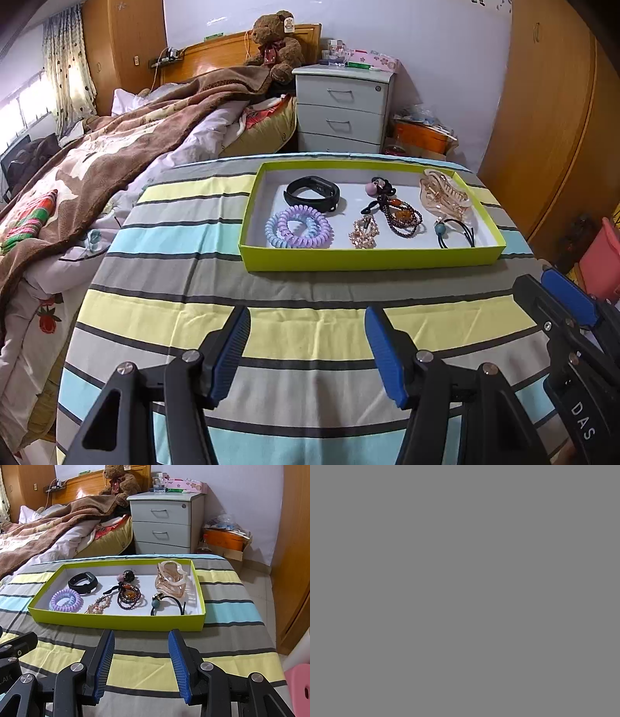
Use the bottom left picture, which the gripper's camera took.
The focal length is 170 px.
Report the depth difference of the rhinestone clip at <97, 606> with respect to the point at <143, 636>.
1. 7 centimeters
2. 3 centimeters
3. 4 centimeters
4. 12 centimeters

3. 4 centimeters

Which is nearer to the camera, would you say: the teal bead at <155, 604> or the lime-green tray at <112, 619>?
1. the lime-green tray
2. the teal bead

1. the lime-green tray

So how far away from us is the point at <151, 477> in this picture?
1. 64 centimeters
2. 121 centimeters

2. 121 centimeters

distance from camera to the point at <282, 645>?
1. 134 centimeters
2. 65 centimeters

2. 65 centimeters

